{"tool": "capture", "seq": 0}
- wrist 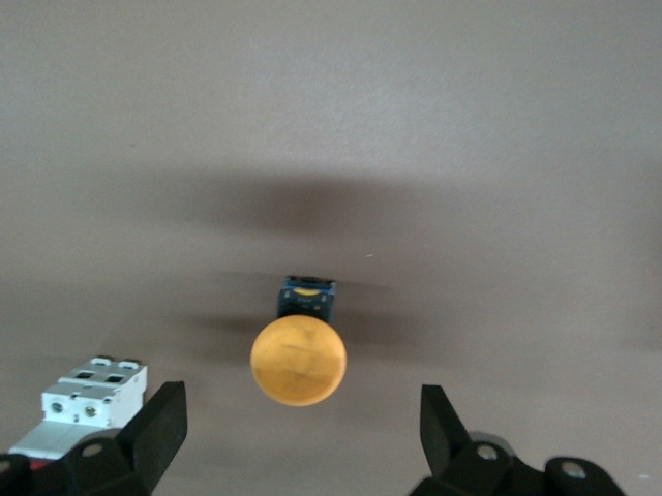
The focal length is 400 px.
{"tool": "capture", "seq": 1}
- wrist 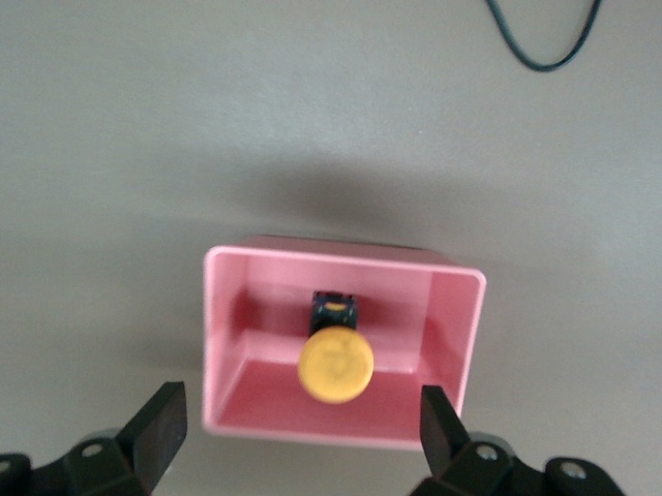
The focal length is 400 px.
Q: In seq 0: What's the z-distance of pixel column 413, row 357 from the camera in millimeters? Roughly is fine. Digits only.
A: 245
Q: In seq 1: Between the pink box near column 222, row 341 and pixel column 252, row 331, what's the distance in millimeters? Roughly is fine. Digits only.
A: 53
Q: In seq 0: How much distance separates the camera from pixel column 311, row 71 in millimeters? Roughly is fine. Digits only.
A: 211
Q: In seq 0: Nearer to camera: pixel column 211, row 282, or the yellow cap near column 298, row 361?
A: yellow cap near column 298, row 361
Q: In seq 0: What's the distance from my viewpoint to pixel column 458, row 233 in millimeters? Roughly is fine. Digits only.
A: 228
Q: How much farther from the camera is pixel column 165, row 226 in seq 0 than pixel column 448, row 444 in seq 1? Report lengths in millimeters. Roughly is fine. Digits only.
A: 115
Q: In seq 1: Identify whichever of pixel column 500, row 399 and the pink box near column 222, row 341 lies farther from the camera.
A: pixel column 500, row 399
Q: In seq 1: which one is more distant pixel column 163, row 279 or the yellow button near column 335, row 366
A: pixel column 163, row 279
